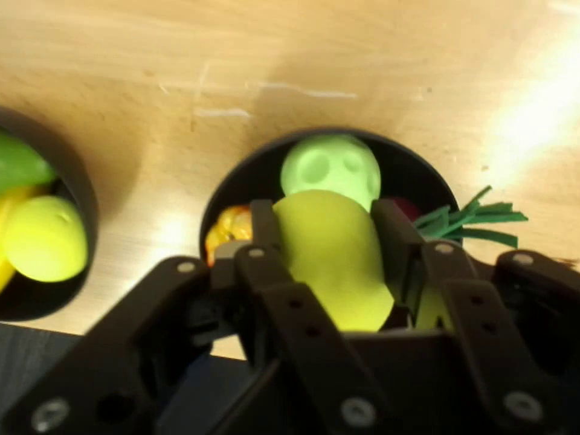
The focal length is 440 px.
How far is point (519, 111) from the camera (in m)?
0.302
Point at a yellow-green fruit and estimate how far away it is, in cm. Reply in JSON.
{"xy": [44, 237], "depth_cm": 29.6}
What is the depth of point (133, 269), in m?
0.393
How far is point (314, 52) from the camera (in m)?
0.295
